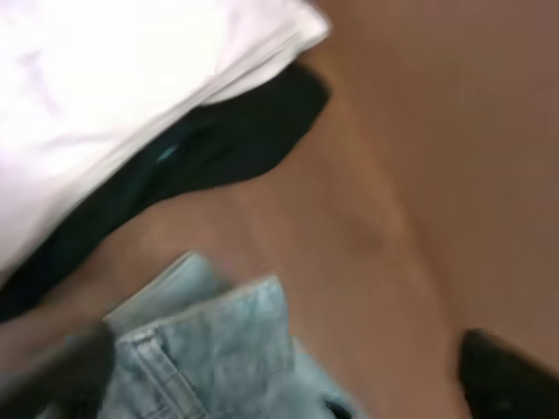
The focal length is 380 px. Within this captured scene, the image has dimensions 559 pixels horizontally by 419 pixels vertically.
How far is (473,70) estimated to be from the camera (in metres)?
0.263

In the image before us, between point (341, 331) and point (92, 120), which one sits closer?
point (92, 120)

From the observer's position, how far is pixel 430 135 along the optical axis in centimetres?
31.0

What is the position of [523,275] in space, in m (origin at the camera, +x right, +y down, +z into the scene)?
(0.185, 0.050, 0.279)

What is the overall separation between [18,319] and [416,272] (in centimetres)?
31.3

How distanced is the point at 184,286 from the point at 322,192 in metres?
0.147

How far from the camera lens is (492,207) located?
0.283 m

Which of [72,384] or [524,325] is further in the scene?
[524,325]

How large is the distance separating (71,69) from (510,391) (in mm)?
235

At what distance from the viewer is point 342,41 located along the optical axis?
355 mm

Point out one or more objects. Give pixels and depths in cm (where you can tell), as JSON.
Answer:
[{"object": "beige shorts", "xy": [69, 94], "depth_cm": 20.1}, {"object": "black garment", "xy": [218, 139], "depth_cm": 27.6}, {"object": "denim", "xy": [212, 348]}]

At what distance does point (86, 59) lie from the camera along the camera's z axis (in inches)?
8.34

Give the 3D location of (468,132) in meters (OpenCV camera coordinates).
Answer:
(0.143, -0.059, 0.281)

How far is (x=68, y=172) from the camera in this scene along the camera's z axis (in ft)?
0.634

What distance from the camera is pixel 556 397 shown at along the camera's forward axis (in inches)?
2.42

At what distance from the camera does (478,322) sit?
0.327 m

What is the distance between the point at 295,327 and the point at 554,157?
0.211 metres
